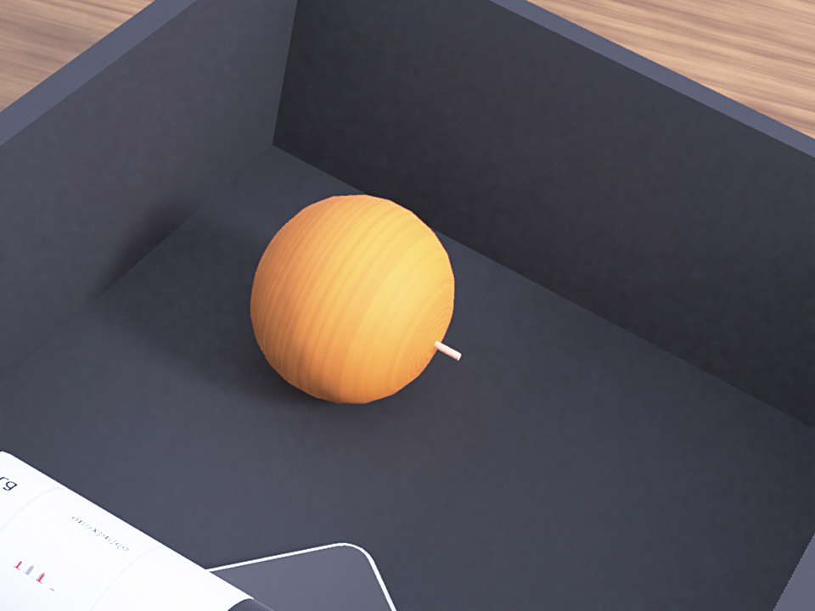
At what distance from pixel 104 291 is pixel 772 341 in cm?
26.2

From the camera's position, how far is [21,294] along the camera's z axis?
0.65m

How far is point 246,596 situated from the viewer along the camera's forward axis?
21.25 inches

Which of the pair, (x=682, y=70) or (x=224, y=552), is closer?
(x=224, y=552)

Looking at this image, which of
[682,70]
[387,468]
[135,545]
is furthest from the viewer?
[682,70]

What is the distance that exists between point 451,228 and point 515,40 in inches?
3.97

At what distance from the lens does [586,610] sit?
0.64 metres

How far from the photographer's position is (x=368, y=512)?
0.66 m

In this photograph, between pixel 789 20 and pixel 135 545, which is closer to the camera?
pixel 135 545

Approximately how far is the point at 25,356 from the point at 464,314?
17.7 cm

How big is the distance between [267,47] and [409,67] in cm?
5.8

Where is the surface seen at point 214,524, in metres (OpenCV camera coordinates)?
(-0.068, 0.077, 0.639)

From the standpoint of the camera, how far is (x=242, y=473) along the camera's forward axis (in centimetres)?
65.8

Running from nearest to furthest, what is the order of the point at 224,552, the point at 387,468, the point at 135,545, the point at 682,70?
the point at 135,545 → the point at 224,552 → the point at 387,468 → the point at 682,70

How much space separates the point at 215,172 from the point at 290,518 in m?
0.17

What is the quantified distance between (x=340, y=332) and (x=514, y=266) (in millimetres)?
142

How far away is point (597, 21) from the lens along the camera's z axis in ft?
3.00

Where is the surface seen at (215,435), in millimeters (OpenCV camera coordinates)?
(-70, 48, 669)

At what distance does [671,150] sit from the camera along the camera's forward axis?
2.266 feet

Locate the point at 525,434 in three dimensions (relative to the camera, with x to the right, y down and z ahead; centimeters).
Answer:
(4.5, 4.9, 69.8)

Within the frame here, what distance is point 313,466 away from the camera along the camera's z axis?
66.7 cm

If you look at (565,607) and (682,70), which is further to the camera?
(682,70)

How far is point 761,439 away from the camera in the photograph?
2.363 ft
